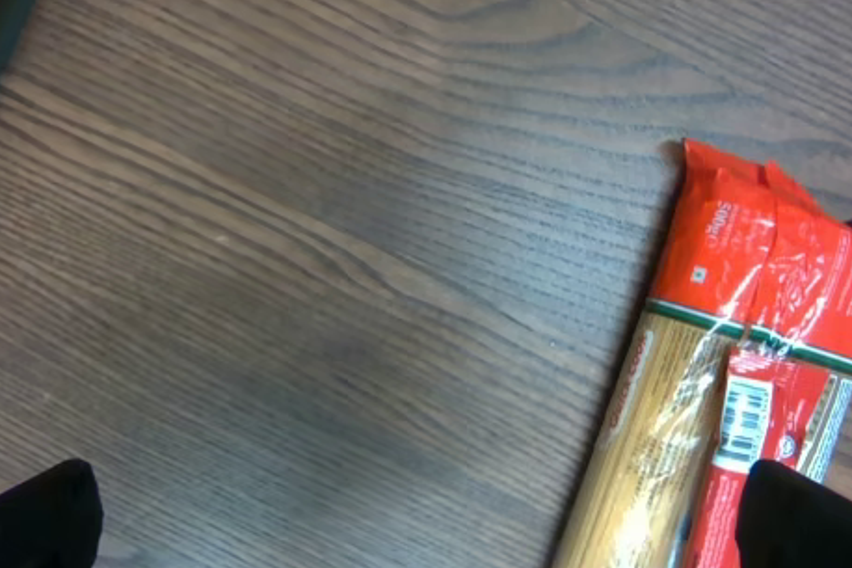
Query: Measured only along the gripper's pointing direction, how far away from the fingertips is the red pasta packet? No need to be exact.
Result: Roughly 118 millimeters.
Query: How far sideways must you move the gripper to be aligned with the red pasta packet? No need to be exact.
Result: Right by 142 millimeters.
